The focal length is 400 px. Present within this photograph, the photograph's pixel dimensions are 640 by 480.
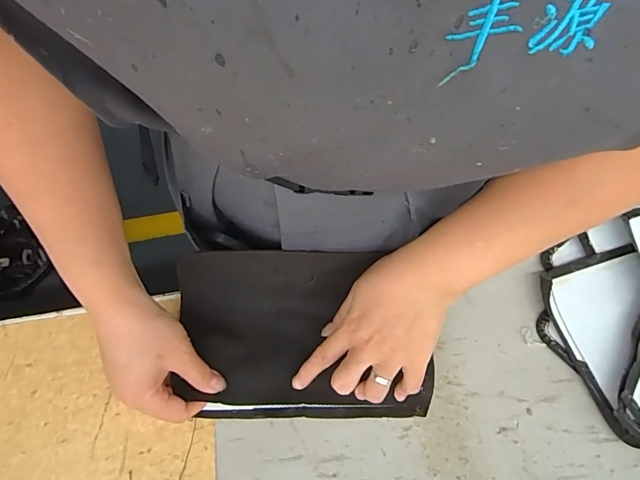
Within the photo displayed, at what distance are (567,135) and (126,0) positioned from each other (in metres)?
0.150

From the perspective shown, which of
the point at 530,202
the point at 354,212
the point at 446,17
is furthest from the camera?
the point at 354,212

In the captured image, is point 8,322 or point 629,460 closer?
point 629,460

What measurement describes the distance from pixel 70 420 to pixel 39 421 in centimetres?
2.7

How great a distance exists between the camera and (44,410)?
33.9 centimetres

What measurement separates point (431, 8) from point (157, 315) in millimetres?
270

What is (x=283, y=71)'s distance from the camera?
0.123m

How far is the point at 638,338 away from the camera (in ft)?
1.088

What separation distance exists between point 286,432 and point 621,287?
0.321 metres

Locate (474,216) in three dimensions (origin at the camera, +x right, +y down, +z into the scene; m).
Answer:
(0.102, -0.015, 0.260)

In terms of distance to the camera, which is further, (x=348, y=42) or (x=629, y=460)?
(x=629, y=460)

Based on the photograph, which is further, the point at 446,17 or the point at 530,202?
the point at 530,202

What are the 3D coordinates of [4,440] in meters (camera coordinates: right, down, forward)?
(-0.263, 0.167, 0.330)

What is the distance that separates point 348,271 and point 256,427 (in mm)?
150

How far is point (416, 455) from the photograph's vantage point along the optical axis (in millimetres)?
317

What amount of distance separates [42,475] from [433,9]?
0.414 meters

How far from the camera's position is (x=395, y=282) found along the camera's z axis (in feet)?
0.948

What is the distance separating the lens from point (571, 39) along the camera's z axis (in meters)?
0.104

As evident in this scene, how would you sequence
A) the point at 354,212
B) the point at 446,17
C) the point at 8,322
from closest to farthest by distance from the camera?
the point at 446,17 → the point at 354,212 → the point at 8,322

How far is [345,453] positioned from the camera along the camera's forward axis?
0.318 meters

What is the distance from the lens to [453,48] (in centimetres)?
10.9

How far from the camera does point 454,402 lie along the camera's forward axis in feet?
1.090

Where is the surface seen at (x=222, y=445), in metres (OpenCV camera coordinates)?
(-0.079, 0.167, 0.322)
